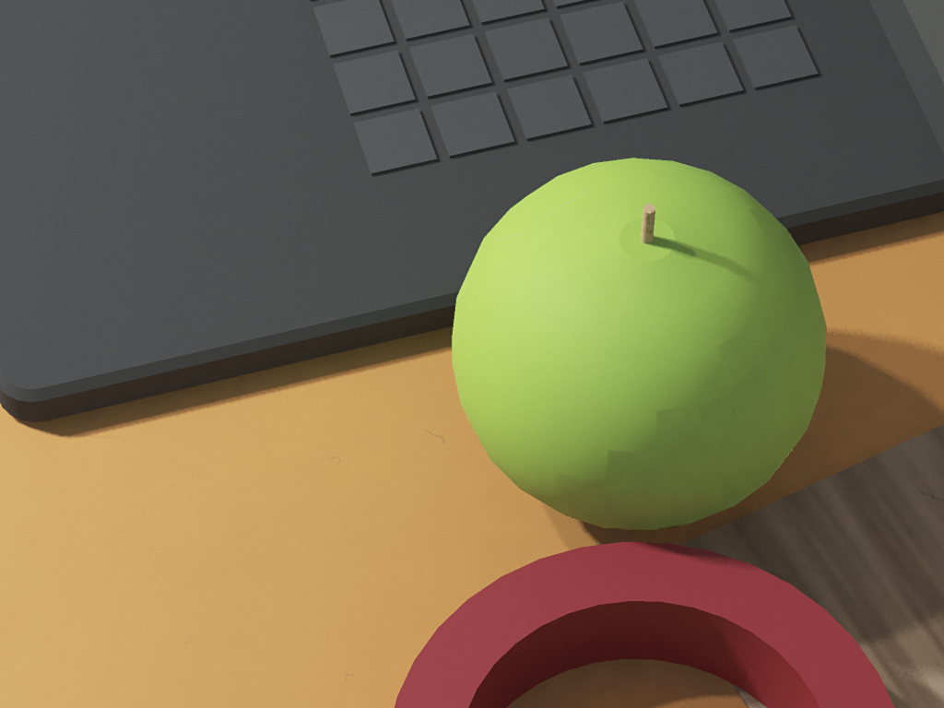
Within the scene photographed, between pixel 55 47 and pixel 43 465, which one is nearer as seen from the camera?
pixel 43 465

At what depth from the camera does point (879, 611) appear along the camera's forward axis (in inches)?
26.61

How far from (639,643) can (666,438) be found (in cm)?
5.2

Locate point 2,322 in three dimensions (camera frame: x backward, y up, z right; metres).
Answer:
(-0.707, 0.007, -0.106)

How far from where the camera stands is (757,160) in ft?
2.412

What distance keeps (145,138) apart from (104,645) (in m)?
0.132

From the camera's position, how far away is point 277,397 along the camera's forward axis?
2.328 ft

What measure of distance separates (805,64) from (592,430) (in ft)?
0.500

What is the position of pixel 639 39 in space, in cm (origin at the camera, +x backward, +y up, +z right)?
(-75.7, 7.6, 4.1)

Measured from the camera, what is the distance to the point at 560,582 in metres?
0.652

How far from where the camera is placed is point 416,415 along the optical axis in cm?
70.7

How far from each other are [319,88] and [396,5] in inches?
1.25

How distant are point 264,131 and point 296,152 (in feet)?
0.033

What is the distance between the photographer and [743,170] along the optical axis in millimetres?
733

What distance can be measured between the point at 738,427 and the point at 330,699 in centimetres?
10.6

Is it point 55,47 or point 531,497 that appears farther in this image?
point 55,47

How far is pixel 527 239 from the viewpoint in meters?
0.650

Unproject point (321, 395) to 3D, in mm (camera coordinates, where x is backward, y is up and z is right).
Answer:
(-710, -10, -34)

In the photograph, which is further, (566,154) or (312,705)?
(566,154)

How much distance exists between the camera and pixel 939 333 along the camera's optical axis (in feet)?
2.365

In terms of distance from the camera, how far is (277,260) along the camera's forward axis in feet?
2.354
